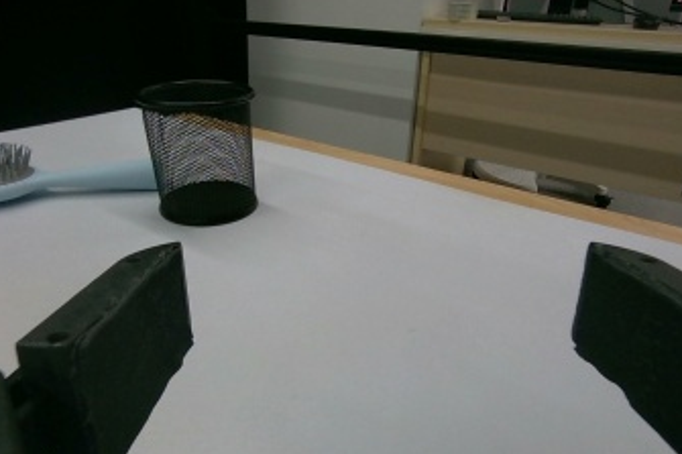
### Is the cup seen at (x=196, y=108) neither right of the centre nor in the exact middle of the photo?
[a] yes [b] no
[a]

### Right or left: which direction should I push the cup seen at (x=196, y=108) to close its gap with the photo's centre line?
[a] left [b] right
[b]

